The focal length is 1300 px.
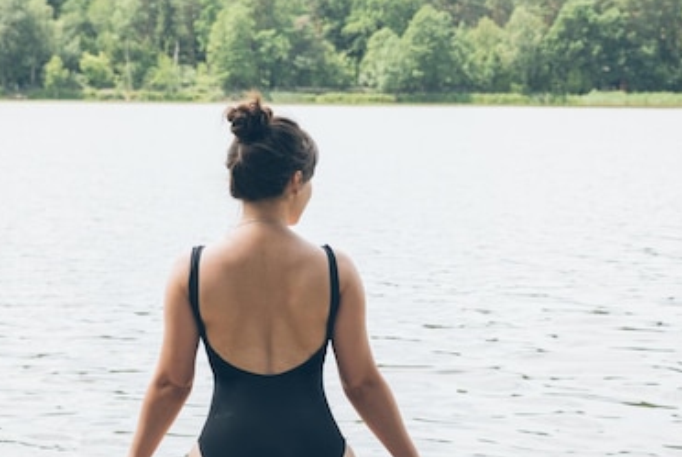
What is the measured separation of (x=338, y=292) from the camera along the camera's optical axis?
3487mm

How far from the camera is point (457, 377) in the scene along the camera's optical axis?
10.7m

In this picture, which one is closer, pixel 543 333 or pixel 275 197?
pixel 275 197

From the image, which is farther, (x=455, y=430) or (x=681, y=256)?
(x=681, y=256)

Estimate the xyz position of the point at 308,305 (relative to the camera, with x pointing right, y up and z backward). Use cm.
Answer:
(-9, -21, -347)

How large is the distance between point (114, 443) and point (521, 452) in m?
2.61

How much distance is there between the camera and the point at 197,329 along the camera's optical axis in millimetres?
3536

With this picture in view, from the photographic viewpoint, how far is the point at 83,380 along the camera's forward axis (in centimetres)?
1010

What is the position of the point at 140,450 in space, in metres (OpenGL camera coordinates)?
(-0.57, -0.63, -3.65)

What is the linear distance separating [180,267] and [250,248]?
0.68 ft

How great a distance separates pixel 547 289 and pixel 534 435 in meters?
6.99

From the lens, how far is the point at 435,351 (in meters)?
11.7

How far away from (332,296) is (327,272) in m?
0.07

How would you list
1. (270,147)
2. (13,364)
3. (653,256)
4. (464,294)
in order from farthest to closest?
(653,256) > (464,294) > (13,364) > (270,147)

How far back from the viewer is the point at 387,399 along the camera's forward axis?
364cm

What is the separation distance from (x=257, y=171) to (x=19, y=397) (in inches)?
259

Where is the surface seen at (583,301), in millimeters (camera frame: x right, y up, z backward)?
(2695, -816, -14651)

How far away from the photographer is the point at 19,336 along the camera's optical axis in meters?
11.9

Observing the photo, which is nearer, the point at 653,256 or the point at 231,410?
the point at 231,410

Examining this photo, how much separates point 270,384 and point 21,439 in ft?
17.3

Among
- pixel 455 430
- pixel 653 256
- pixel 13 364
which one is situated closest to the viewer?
pixel 455 430

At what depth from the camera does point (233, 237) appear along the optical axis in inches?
137

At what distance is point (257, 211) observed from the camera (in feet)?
11.4
